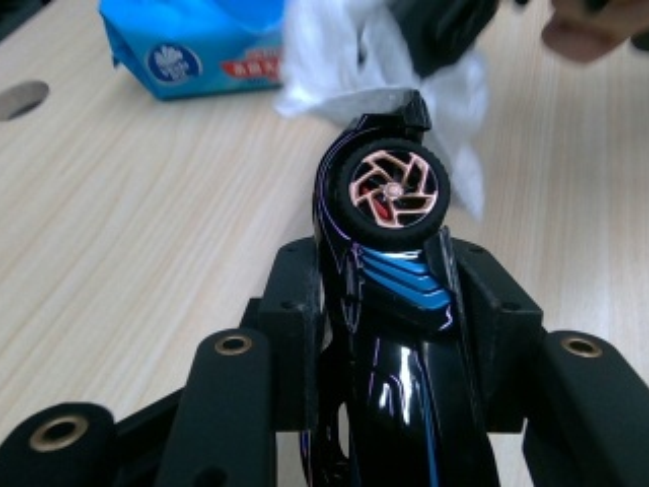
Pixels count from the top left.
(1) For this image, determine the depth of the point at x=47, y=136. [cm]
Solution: 31.1
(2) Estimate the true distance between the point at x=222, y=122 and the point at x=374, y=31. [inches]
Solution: 7.9
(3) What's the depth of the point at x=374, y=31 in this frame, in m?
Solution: 0.109
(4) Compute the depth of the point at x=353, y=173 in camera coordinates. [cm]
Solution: 9.2
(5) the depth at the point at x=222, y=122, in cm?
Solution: 29.1
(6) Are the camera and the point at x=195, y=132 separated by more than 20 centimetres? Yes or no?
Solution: Yes.
